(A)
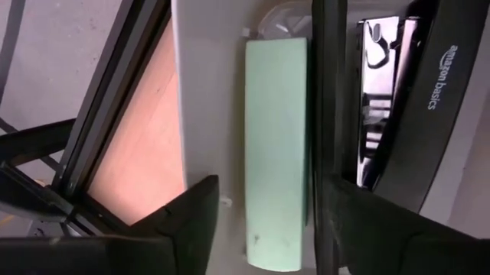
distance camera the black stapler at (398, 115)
~10.7 centimetres
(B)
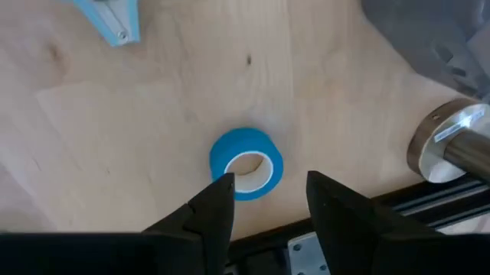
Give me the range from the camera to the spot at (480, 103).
~24.5 centimetres
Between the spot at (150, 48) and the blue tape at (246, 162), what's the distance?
~12.6 centimetres
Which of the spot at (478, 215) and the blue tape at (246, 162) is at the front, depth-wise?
The blue tape at (246, 162)
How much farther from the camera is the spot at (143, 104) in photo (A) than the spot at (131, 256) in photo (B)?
14.4 centimetres
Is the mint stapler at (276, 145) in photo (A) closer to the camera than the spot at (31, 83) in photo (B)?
Yes
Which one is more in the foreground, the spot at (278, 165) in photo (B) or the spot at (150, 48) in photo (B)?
The spot at (150, 48) in photo (B)
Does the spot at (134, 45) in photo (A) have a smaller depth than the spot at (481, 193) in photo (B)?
Yes
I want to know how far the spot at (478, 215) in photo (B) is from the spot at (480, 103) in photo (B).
~16.6 centimetres
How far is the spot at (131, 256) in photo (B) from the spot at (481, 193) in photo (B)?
~42.1 centimetres
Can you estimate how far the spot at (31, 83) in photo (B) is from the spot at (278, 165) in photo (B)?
~19.1 centimetres
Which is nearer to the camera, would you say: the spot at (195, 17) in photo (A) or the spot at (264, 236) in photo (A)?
The spot at (195, 17) in photo (A)
